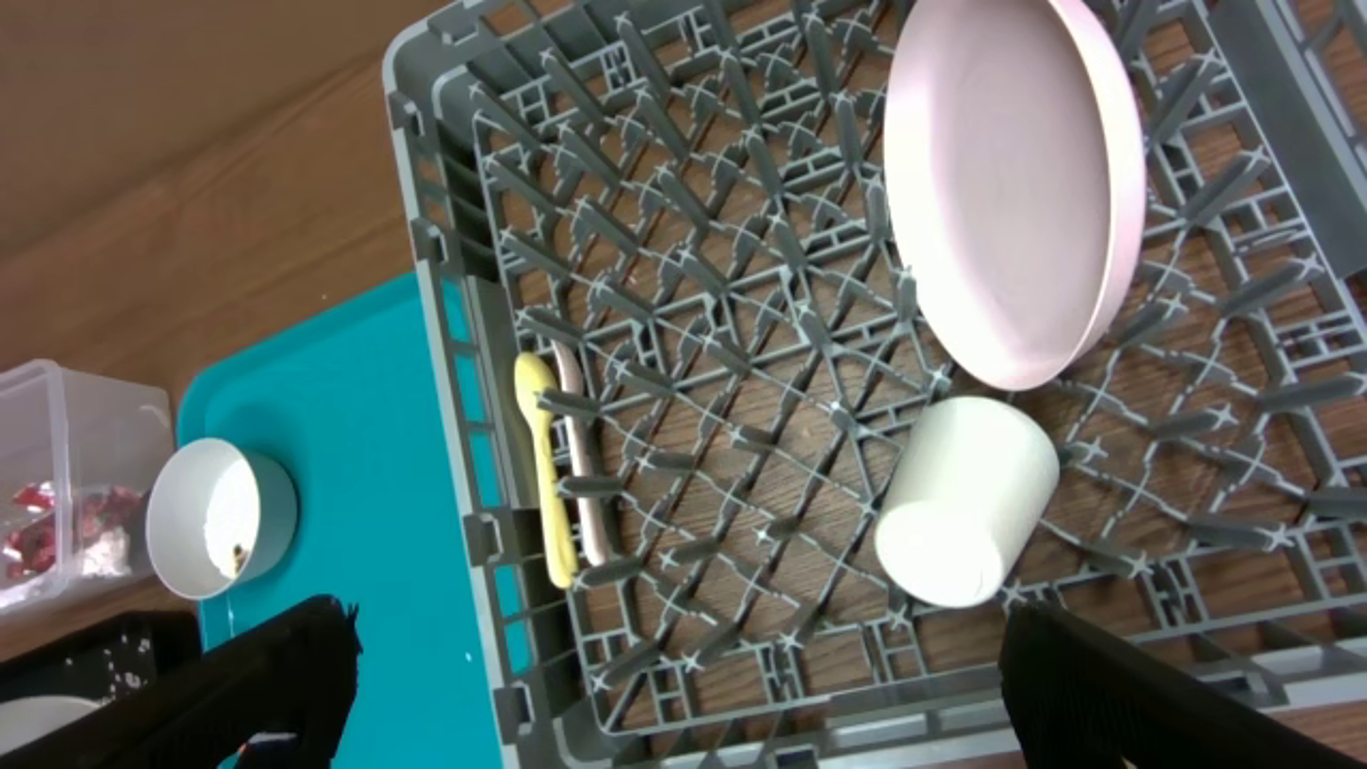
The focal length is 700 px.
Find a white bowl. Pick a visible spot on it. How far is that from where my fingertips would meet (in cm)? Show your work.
Where the fingertips would meet: at (676, 635), depth ≈ 9.5 cm
White bowl: at (221, 488), depth ≈ 56.9 cm
Forward = object depth − fingertip depth = 56.9 − 9.5 = 47.4 cm
Right of the fingertips ≈ -37.7 cm
Down from the fingertips ≈ 5.4 cm
Distance = √(forward² + right² + down²) = √(47.4² + (-37.7)² + 5.4²) = 60.8 cm
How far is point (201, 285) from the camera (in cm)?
63.4
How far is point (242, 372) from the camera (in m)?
0.594
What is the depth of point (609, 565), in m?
0.416
